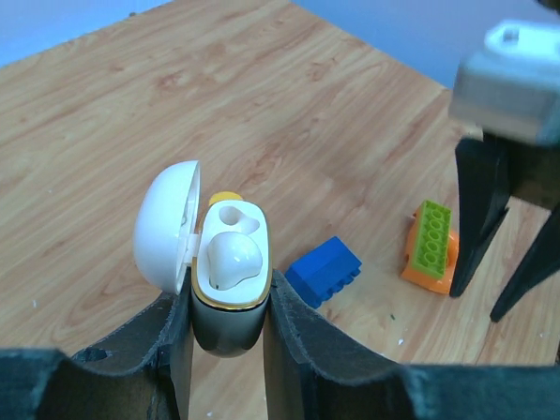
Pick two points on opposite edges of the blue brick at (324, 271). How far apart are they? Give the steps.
True size ≈ 4.5 cm
Edge pixels: (310, 252), (338, 290)
Size in pixels = √((338 − 310)² + (290 − 252)²) = 47 px
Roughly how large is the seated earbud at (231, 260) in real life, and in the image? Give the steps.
True size ≈ 1.5 cm
Edge pixels: (209, 262), (262, 258)
Size in pixels = √((262 − 209)² + (262 − 258)²) = 53 px
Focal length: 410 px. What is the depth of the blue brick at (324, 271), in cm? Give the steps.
Distance = focal length × true size ÷ size in pixels = 410 × 4.5 ÷ 47 = 39.3 cm
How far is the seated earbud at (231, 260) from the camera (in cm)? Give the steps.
Distance = focal length × true size ÷ size in pixels = 410 × 1.5 ÷ 53 = 11.6 cm
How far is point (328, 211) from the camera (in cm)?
46.8
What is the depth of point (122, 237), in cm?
39.9
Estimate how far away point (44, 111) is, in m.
0.48
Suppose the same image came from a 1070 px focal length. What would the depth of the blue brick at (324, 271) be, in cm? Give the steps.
Distance = focal length × true size ÷ size in pixels = 1070 × 4.5 ÷ 47 = 102.4 cm
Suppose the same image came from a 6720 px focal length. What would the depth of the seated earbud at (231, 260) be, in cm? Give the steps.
Distance = focal length × true size ÷ size in pixels = 6720 × 1.5 ÷ 53 = 190.2 cm
